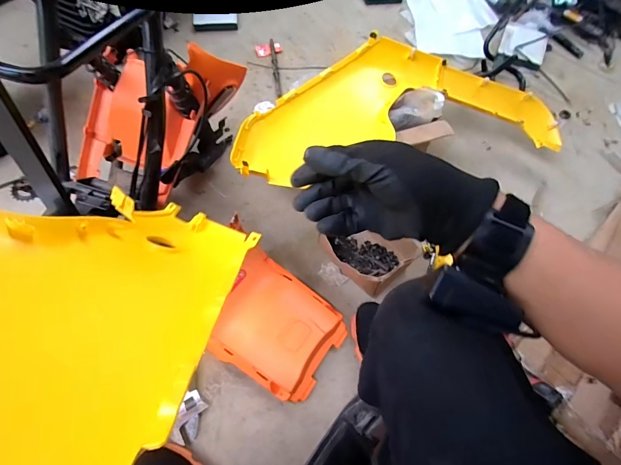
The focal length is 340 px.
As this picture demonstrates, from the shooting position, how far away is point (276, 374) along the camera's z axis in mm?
664

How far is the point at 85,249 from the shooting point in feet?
1.121

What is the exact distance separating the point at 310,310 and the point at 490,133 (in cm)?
83.1

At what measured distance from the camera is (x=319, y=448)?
64.6cm

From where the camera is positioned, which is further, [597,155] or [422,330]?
[597,155]

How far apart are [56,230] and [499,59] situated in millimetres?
1186

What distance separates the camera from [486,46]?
1216mm

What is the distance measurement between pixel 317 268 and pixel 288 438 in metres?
0.354

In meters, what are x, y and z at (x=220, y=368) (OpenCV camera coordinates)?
(-0.185, 0.281, 0.703)

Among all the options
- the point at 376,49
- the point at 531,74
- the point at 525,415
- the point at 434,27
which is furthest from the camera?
the point at 434,27

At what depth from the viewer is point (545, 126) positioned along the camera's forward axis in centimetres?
95.0

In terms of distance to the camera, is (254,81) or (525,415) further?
(254,81)

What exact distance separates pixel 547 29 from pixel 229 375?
1680mm

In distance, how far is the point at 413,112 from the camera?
78.4 centimetres

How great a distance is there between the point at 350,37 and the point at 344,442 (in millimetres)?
1293

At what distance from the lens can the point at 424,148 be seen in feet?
3.097

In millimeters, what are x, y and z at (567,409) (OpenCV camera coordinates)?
(456, 314, 605)

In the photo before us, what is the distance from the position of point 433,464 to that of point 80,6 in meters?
0.790

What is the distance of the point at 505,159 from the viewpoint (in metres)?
1.021

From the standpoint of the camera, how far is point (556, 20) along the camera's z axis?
1.364 m

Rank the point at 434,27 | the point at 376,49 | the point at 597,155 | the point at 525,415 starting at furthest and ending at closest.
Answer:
the point at 434,27 → the point at 597,155 → the point at 376,49 → the point at 525,415

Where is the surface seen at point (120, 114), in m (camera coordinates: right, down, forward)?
(-0.434, -0.270, 0.778)

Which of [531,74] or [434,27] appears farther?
[434,27]
